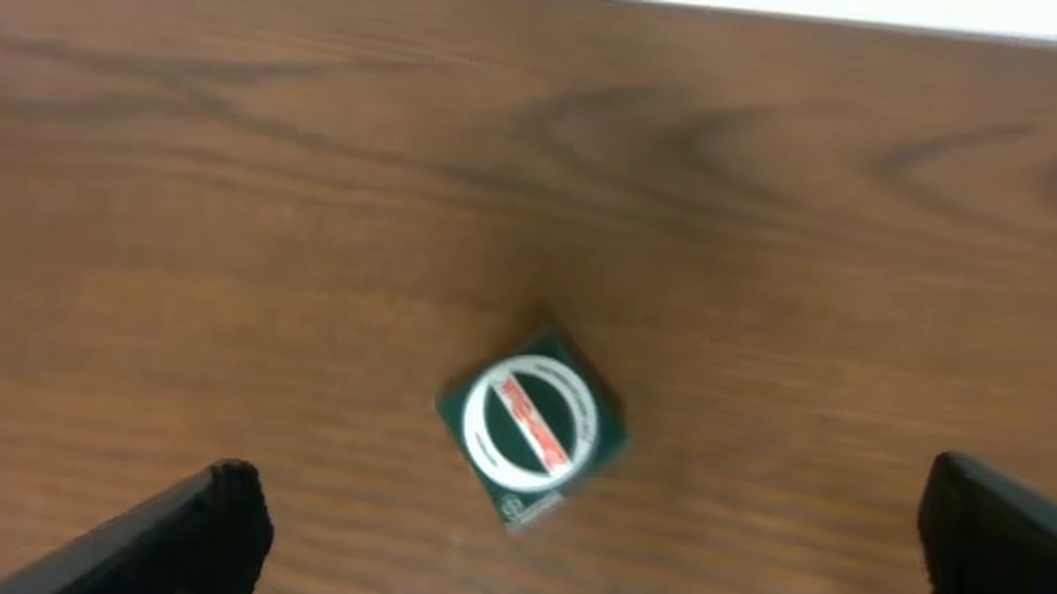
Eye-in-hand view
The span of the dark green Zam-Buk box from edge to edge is 2.4 in.
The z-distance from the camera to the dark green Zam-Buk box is 11.7 in.
